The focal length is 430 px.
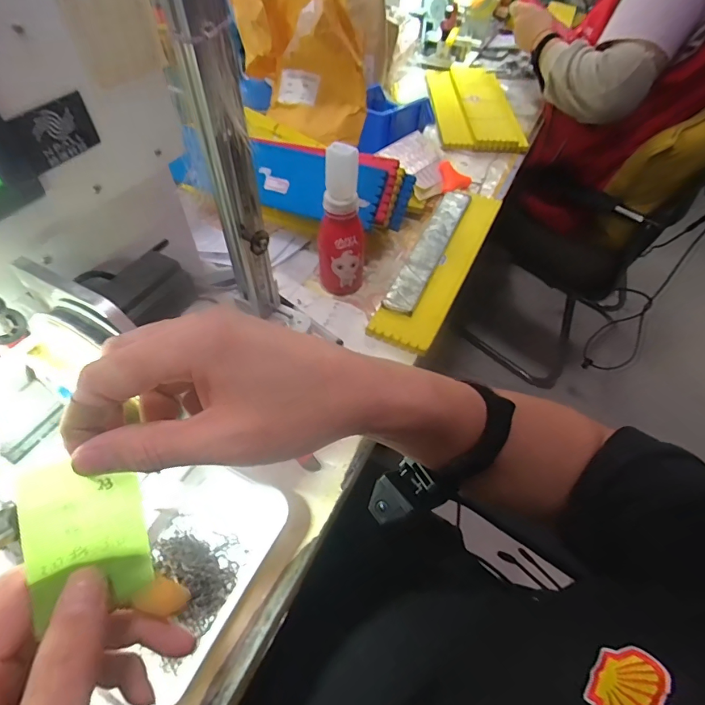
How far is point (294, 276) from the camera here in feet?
1.88

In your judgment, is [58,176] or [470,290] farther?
[470,290]

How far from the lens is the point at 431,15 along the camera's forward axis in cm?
84.8

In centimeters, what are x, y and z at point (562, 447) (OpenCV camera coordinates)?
(15.0, 6.8, 31.2)

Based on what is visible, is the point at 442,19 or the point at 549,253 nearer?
the point at 442,19

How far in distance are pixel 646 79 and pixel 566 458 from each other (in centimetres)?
56.5

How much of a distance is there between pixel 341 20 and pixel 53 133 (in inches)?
16.69

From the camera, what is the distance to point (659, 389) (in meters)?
1.13

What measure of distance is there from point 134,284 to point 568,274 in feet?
2.85

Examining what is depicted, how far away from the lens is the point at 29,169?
0.30 m

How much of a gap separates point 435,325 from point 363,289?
111 mm

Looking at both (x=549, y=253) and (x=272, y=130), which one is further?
(x=549, y=253)

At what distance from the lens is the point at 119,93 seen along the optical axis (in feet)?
1.10

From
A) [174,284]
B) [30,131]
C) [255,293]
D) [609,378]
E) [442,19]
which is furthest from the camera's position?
[609,378]

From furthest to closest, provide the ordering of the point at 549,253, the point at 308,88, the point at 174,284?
the point at 549,253
the point at 308,88
the point at 174,284

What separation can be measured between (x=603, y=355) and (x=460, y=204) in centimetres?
71.1

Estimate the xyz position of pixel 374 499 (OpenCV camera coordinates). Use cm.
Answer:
(1.6, 10.2, 30.5)

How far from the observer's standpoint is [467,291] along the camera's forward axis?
1.21 m

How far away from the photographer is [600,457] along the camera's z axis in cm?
30.2

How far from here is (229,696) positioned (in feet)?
1.06

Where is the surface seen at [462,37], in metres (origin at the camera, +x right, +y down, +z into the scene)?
(0.210, -0.600, 0.821)

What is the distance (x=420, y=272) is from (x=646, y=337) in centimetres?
76.0

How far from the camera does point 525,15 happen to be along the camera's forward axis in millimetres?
731
